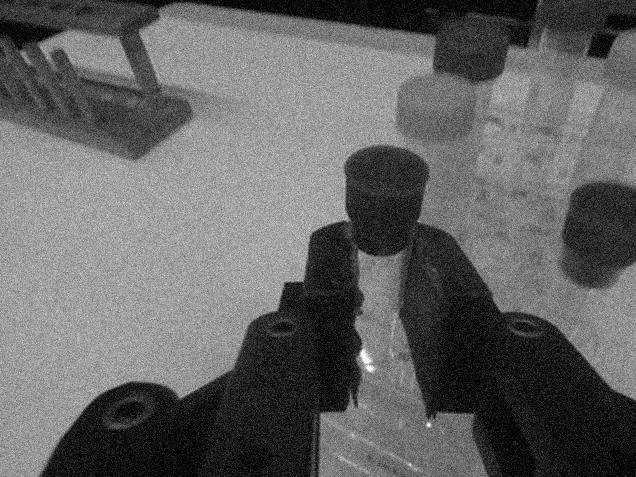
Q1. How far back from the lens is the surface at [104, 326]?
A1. About 22.0 cm

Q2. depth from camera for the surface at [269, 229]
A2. About 25.8 cm

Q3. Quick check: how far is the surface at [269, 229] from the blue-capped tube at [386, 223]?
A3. About 18.9 cm

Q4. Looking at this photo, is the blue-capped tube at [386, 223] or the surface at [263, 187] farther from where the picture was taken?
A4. The surface at [263, 187]

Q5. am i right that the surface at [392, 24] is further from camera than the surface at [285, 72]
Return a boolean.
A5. True

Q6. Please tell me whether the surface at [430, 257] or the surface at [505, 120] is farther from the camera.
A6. The surface at [505, 120]

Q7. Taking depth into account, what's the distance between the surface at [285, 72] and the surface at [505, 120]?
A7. About 26.5 cm

